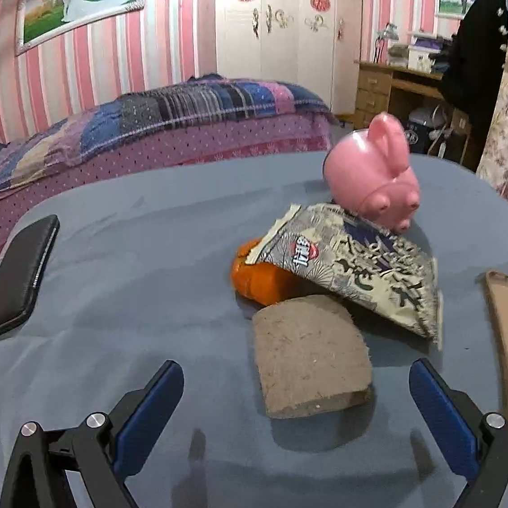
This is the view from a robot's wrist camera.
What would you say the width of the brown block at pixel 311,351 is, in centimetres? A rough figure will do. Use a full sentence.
The brown block at pixel 311,351 is approximately 5 cm in width.
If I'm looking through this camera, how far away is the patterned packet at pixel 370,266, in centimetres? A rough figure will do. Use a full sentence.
Seen from the camera, the patterned packet at pixel 370,266 lies at a depth of 16 cm.
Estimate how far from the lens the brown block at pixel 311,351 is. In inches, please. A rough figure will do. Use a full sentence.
The brown block at pixel 311,351 lies at roughly 5 in from the camera.
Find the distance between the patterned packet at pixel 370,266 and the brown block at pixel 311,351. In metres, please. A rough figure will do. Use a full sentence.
distance from the patterned packet at pixel 370,266 to the brown block at pixel 311,351 is roughly 0.06 m
